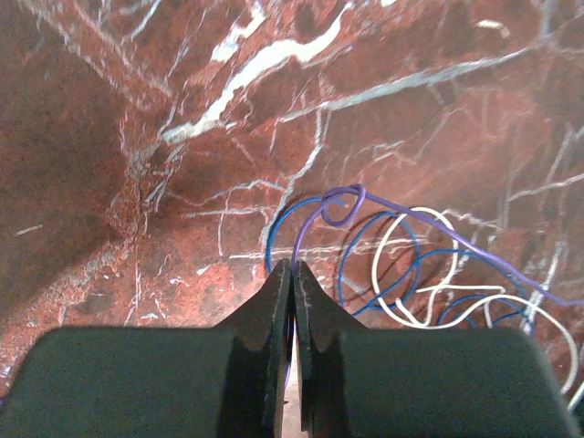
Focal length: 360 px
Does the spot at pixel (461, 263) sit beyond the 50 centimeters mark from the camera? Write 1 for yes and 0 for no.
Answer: 0
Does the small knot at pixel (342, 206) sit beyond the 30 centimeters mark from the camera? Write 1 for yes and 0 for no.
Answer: 0
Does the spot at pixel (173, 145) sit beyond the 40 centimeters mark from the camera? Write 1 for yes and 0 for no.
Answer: 0
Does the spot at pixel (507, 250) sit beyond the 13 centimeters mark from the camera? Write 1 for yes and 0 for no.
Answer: 1
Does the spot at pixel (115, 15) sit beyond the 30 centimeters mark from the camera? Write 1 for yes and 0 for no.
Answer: 0
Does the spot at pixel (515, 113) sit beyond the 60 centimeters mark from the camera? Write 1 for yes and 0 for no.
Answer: 0
